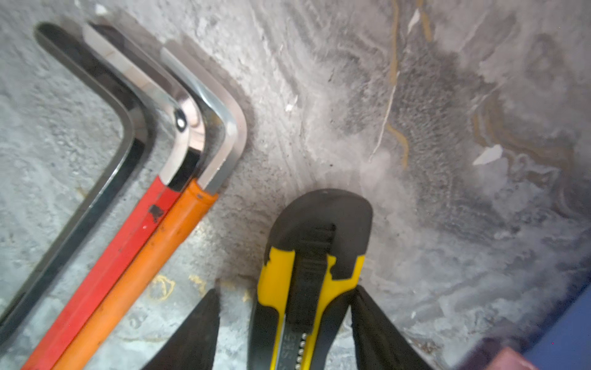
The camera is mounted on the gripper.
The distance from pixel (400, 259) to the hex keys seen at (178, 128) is 0.110 m.
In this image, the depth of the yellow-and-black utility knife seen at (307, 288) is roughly 0.079 m.
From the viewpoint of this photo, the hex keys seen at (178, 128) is 0.072 m away.
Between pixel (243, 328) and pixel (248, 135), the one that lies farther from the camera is pixel (243, 328).
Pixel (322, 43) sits 0.077 m from the camera.
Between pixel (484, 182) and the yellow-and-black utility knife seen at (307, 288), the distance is 0.091 m.
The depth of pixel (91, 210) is 0.078 m.
